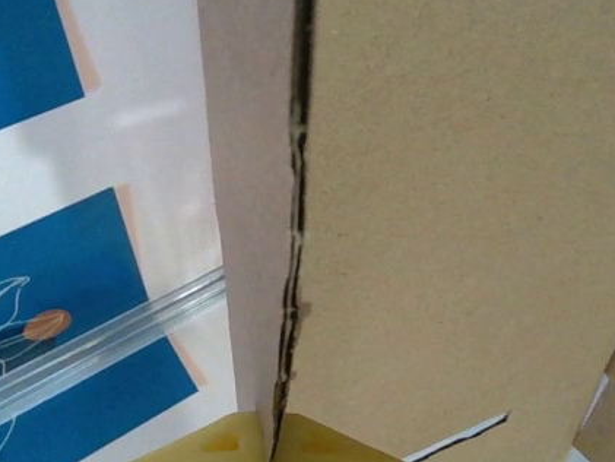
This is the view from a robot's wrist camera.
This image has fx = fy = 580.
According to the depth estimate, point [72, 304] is 71 cm from the camera.
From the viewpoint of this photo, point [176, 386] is 77 cm away.
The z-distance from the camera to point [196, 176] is 67 cm.
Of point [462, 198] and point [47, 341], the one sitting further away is point [47, 341].
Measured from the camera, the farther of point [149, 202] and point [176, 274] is point [176, 274].
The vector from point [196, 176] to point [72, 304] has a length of 23 cm.
